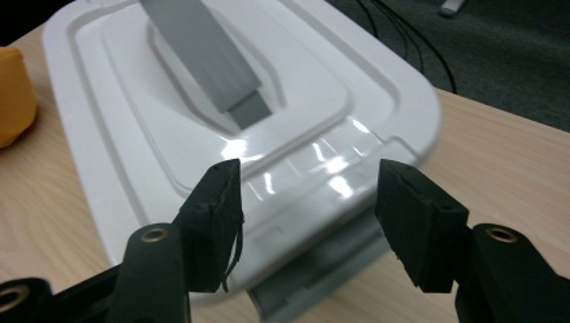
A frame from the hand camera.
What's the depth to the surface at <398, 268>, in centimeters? 22.7 cm
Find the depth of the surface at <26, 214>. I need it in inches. 11.0 in
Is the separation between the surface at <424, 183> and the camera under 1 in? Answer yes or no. no
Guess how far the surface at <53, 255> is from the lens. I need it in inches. 10.1 in
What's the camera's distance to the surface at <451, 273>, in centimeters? 7.0 cm
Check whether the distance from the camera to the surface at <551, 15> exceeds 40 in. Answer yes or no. yes
